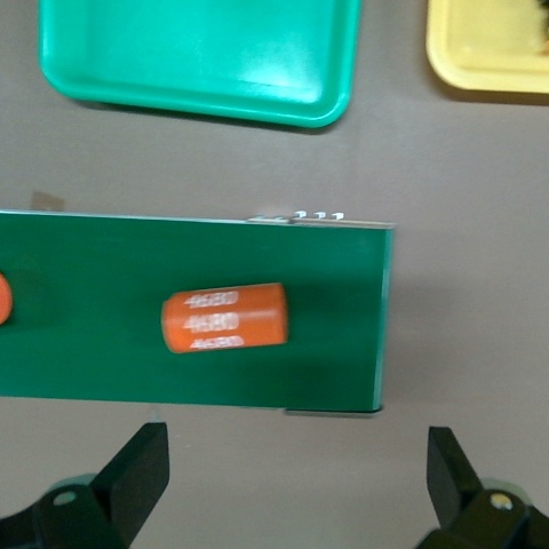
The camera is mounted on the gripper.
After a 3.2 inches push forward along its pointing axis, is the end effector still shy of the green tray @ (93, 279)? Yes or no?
Yes.

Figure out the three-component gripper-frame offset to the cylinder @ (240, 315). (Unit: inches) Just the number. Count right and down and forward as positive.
[-2.0, -0.7, 5.7]

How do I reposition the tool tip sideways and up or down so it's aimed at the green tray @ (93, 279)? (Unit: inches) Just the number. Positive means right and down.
[-6.8, -1.4]

